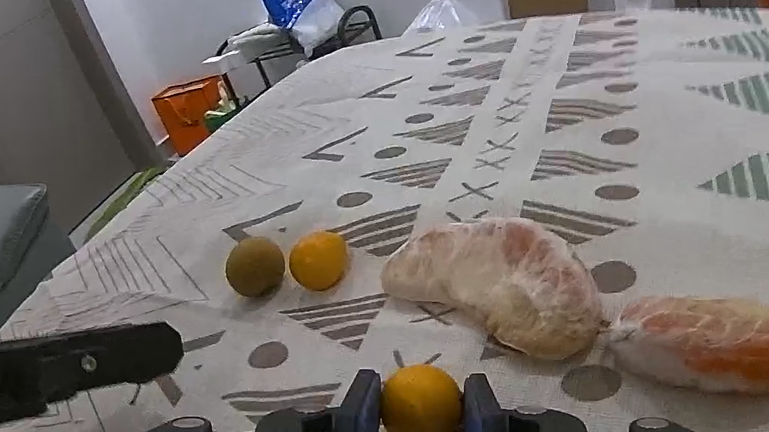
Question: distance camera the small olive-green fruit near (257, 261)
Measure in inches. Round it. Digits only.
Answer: 9

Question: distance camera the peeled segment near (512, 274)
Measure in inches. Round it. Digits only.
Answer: 8

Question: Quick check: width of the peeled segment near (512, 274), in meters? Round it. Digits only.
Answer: 0.04

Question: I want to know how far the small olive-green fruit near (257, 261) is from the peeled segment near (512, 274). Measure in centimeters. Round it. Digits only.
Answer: 11

